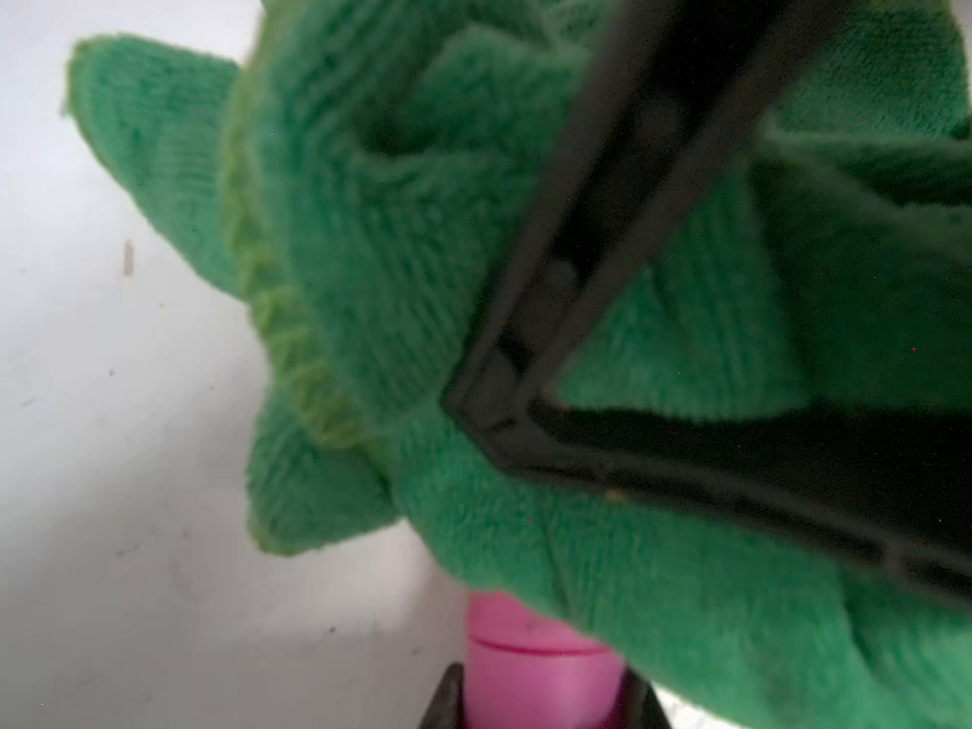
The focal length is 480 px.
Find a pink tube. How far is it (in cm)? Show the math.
Pixel: (543, 678)
Endpoints: (464, 706), (619, 706)
Size in pixels = 619 - 464 = 155 px
True size ≈ 2.7 cm
Depth = focal length · true size / size in pixels = 480 · 2.7 / 155 = 8.4 cm
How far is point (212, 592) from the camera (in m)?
0.100
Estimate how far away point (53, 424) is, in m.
0.104
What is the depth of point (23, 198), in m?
0.110
